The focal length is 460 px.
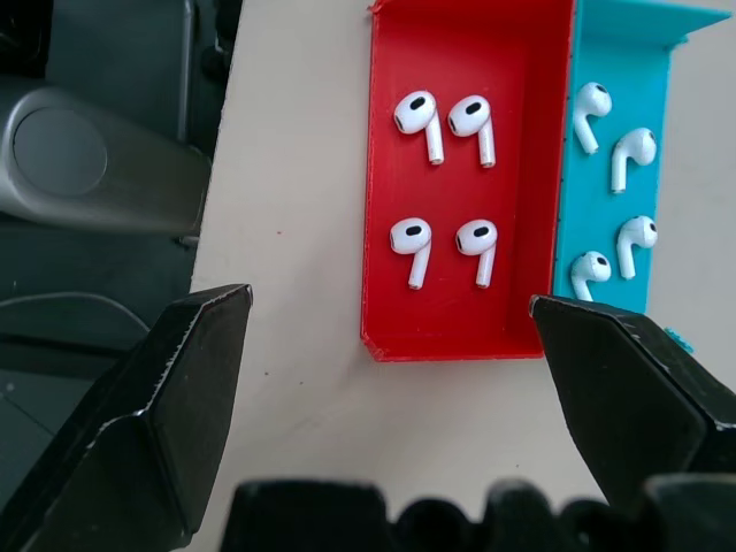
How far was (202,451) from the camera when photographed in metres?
0.07

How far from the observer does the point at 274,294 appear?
0.644ft

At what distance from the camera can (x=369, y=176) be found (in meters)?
0.20

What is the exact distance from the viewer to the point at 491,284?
209mm

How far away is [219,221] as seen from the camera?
190 mm

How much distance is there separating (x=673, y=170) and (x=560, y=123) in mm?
89

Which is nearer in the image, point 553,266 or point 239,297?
point 239,297

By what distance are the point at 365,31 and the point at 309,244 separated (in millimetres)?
94

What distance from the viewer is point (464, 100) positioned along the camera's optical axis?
0.633 feet

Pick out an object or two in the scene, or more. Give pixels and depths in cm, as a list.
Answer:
- red tray (391,316): 20.4 cm
- teal tray (679,22): 19.4 cm
- earbuds (435,143): 19.4 cm

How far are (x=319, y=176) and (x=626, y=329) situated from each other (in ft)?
0.48

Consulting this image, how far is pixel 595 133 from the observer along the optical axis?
8.32 inches

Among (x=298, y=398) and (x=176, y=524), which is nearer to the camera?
(x=176, y=524)

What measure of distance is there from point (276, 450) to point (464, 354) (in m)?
0.09

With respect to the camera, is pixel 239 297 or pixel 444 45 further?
pixel 444 45

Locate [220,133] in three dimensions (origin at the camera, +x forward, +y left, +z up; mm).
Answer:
(188, 59, 59)

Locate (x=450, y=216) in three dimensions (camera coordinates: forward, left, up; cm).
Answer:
(20.4, -3.9, 2.6)

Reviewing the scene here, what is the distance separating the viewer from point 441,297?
20.7 cm
